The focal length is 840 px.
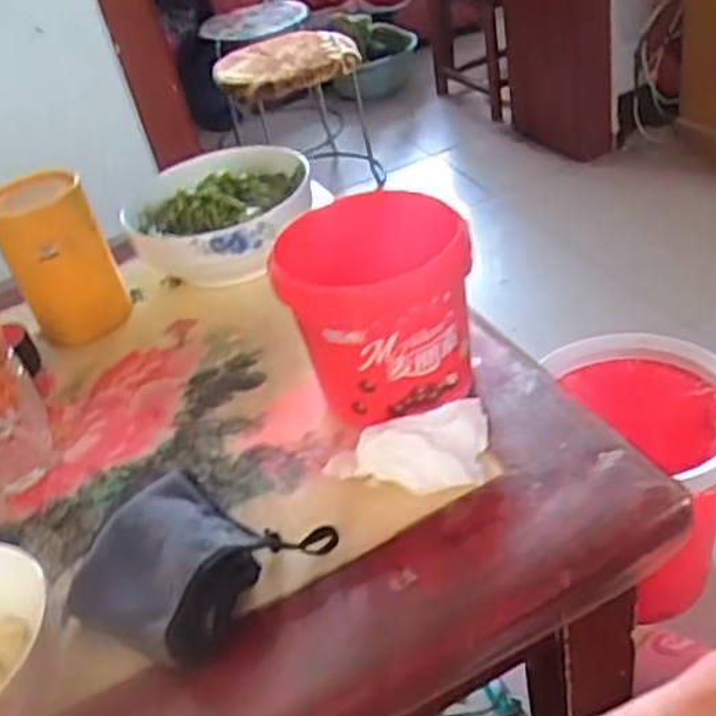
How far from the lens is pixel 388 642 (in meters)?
0.454

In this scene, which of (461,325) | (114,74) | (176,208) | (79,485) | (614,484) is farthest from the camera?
(114,74)

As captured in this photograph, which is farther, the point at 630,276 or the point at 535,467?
the point at 630,276

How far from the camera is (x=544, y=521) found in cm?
49.6

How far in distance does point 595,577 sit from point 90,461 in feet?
1.219

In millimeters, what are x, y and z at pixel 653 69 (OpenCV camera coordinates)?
(631, -617, 1771)

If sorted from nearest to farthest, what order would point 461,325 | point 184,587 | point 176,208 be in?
1. point 184,587
2. point 461,325
3. point 176,208

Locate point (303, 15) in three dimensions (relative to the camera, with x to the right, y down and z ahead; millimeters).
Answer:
(-145, -904, 2212)

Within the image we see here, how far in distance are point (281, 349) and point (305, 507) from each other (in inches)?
7.87

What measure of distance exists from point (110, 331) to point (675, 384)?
0.600 meters

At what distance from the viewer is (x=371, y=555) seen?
0.506 metres

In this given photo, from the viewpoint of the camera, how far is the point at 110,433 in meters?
0.648

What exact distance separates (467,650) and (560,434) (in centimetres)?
16.0

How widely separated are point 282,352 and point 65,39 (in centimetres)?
92.7

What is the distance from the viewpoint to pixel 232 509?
0.547m

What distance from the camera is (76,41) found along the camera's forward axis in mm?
1361

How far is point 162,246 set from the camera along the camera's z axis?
0.751m

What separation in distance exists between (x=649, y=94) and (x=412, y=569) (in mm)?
1625

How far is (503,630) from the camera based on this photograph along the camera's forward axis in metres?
0.456

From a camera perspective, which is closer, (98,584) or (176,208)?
(98,584)

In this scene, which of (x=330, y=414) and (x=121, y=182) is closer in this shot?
(x=330, y=414)

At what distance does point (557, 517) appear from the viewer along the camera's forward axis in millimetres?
495

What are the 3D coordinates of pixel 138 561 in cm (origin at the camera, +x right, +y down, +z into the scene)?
(-12.3, 11.4, 47.5)
